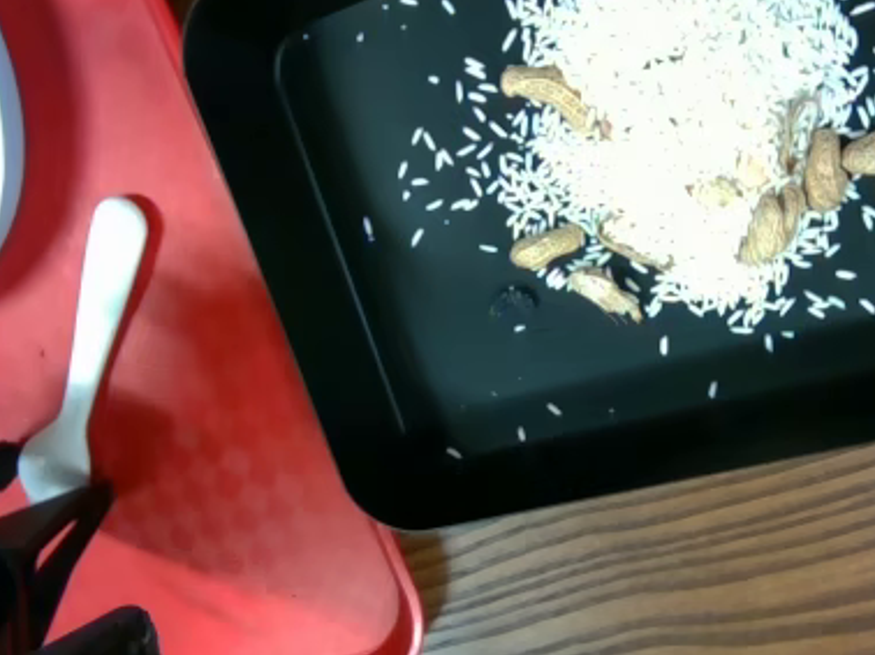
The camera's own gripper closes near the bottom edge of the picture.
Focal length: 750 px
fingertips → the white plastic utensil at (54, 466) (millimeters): 306
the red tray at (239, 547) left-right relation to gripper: left
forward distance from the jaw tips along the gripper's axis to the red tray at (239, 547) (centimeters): 19.1
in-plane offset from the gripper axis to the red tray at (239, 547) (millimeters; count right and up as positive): -122, -133
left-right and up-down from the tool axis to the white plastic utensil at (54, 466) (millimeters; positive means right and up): -203, -101
